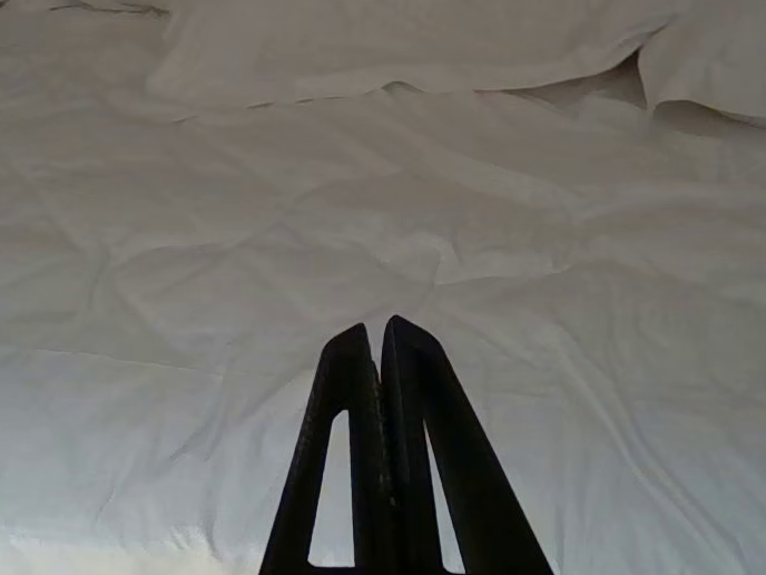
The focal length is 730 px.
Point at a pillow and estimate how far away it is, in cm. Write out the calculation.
Position in the image: (284, 32)
Edges: (167, 37), (647, 37)
Apparent size = 647 - 167 = 480 px
Actual size ≈ 60.0 cm
Depth = focal length · actual size / apparent size = 730 · 60.0 / 480 = 91.2 cm
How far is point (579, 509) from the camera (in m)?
0.483
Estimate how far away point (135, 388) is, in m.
0.561
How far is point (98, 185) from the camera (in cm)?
78.5
